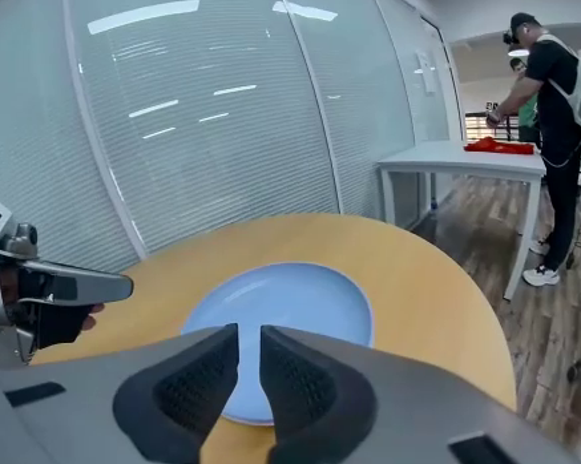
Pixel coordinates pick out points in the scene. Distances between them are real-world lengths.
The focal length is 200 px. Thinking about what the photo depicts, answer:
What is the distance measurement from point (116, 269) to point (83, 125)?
24.80 inches

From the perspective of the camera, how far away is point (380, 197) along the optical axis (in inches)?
60.32

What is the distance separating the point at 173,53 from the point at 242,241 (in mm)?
873

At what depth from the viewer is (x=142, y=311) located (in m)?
0.37

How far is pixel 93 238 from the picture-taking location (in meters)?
0.58

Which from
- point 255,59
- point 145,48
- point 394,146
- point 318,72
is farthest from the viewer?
point 394,146

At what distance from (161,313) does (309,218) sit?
1.710 ft

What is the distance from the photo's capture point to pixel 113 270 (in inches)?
25.72

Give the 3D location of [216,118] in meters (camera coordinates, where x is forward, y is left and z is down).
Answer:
(0.776, 0.314, -0.508)

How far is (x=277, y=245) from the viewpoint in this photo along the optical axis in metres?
0.56

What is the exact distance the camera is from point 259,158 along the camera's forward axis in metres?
0.94

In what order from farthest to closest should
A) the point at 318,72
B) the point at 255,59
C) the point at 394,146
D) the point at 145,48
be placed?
the point at 394,146, the point at 318,72, the point at 255,59, the point at 145,48

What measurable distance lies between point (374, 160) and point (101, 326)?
1.69 m

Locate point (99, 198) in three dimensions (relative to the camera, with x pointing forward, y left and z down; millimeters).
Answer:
(570, 753, -131)

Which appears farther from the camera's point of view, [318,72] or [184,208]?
[318,72]

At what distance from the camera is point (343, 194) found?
50.93 inches

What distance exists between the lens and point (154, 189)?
701 mm

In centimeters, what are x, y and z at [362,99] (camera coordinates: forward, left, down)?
(123.3, -52.6, -89.4)

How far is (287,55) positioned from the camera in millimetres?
881

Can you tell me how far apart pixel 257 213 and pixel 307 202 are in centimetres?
31.8

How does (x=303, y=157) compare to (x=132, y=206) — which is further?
(x=303, y=157)

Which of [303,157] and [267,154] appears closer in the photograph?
[267,154]

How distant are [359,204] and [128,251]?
1399 mm
